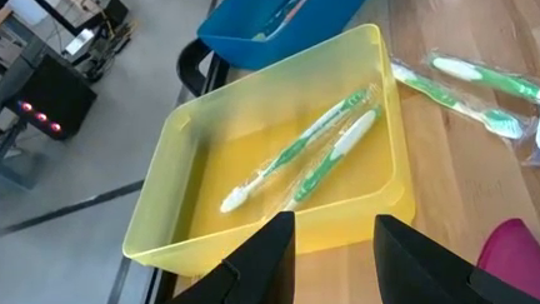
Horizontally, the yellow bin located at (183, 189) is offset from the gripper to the left.
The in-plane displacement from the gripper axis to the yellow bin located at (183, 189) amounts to 0.144 m left and 0.119 m down.
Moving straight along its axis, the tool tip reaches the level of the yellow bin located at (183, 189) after 0.312 m.
